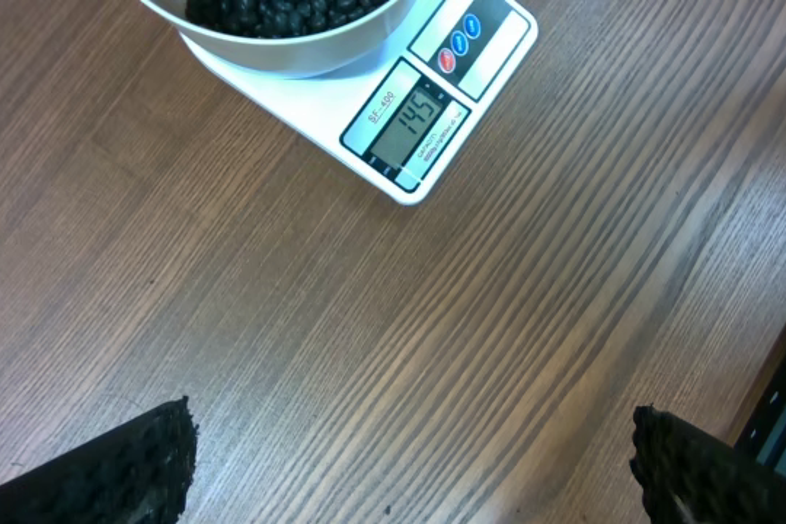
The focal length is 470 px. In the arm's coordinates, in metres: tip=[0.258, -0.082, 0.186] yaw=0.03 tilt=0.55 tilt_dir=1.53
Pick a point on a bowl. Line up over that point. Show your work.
Bowl: at (299, 57)
Going straight down, the gripper lands at: (409, 348)
Error right in the picture ~ -0.053 m
Error up in the picture ~ 0.140 m
Picture right, in the arm's axes = (cos(yaw), sin(yaw)) = (cos(0.03), sin(0.03)) = (1.000, 0.030)
Picture up, in the arm's axes = (-sin(yaw), cos(yaw)) = (-0.030, 1.000)
Move = error right * picture right + error up * picture up = -0.053 * (1.000, 0.030) + 0.140 * (-0.030, 1.000) = (-0.057, 0.138) m
Goal = tip + move = (0.258, -0.082) + (-0.057, 0.138) = (0.201, 0.056) m
Length of the move = sqrt((-0.057)**2 + 0.138**2) = 0.149 m
Lined up to begin with (within 0.02 m)? 0.149 >= 0.02, so no
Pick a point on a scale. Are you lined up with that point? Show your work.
Scale: at (389, 111)
Going straight down, the gripper lands at: (409, 348)
Error right in the picture ~ -0.013 m
Error up in the picture ~ 0.142 m
Picture right, in the arm's axes = (cos(yaw), sin(yaw)) = (cos(0.03), sin(0.03)) = (1.000, 0.030)
Picture up, in the arm's axes = (-sin(yaw), cos(yaw)) = (-0.030, 1.000)
Move = error right * picture right + error up * picture up = -0.013 * (1.000, 0.030) + 0.142 * (-0.030, 1.000) = (-0.017, 0.142) m
Goal = tip + move = (0.258, -0.082) + (-0.017, 0.142) = (0.241, 0.060) m
Length of the move = sqrt((-0.017)**2 + 0.142**2) = 0.143 m
Lined up (within 0.02 m)? 0.143 >= 0.02, so no
